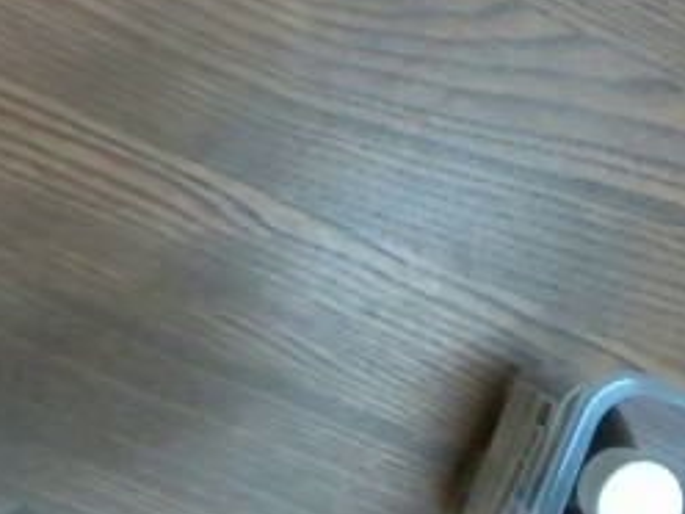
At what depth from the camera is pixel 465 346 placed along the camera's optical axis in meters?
0.400

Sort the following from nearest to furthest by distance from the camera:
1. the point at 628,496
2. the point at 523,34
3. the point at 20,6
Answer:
the point at 628,496
the point at 20,6
the point at 523,34

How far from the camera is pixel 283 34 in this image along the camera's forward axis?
38.4 cm

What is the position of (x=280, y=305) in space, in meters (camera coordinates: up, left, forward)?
(-0.021, 0.027, 0.387)

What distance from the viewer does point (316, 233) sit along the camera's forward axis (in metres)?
0.389

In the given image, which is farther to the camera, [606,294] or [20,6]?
[606,294]

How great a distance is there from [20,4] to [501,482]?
0.900 feet

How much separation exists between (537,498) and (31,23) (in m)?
0.271

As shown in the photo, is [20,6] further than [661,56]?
No

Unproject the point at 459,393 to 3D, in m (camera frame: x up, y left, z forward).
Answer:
(-0.061, -0.052, 0.401)

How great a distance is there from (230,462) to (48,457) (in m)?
0.077

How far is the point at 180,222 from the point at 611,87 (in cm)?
20.1

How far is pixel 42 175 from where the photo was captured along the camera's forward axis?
371 millimetres

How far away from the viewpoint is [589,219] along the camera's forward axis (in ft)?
1.336

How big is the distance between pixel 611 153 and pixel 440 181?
0.081m

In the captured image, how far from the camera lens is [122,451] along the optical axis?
1.245 feet

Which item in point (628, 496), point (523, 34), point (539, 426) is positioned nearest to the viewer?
point (628, 496)

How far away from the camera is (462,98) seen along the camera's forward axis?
0.397 metres

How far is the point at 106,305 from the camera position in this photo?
376mm

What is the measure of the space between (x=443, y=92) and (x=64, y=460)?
22.6 centimetres

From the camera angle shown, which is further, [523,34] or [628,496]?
[523,34]

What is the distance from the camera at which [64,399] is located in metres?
0.375

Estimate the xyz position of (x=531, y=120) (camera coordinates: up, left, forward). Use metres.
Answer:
(0.061, -0.084, 0.402)
